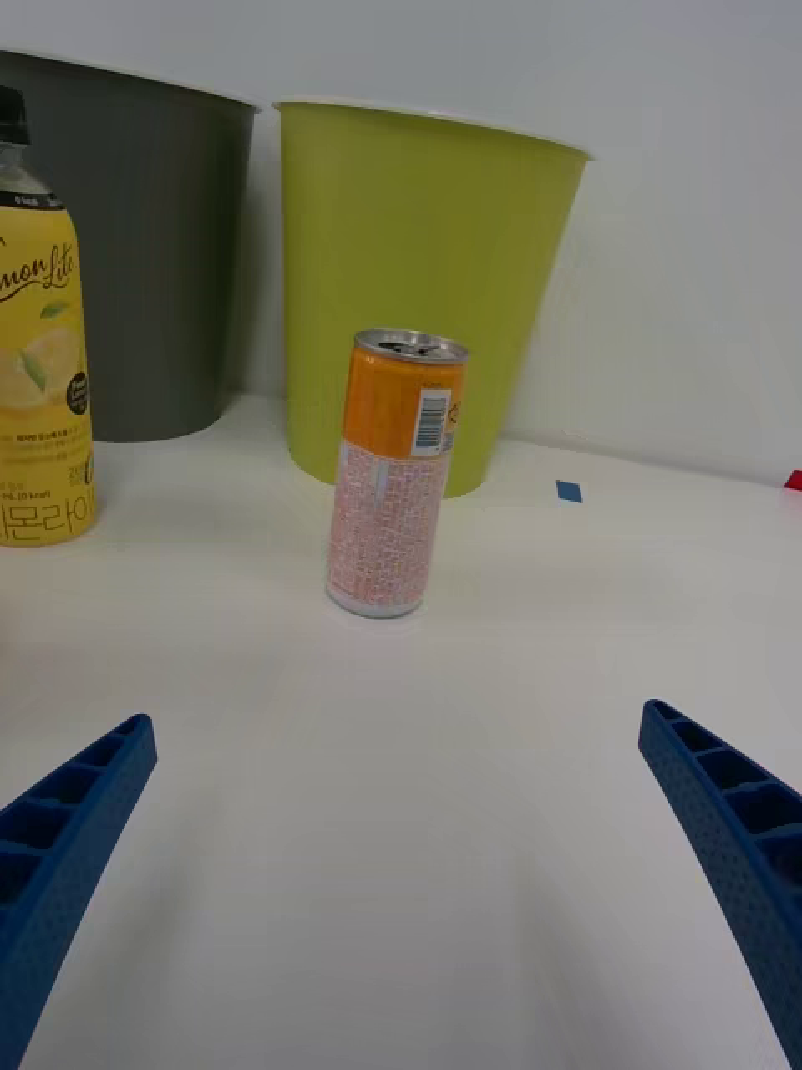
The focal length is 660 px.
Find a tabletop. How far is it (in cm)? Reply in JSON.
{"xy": [418, 801], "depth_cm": 23.7}
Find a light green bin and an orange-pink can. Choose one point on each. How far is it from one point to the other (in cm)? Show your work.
Light green bin: pixel (421, 285), depth ≈ 38.5 cm
Orange-pink can: pixel (393, 475), depth ≈ 29.1 cm
Offset across the image ≈ 12.2 cm
Depth offset = 38.5 - 29.1 = 9.4 cm
Distance = √(offset across the image² + depth offset²) = √(12.2² + 9.4²) = 15.4 cm
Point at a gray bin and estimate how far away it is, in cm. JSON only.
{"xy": [141, 249], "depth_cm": 41.3}
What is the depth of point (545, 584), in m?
0.387
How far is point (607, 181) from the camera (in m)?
0.510
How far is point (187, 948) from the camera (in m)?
0.181
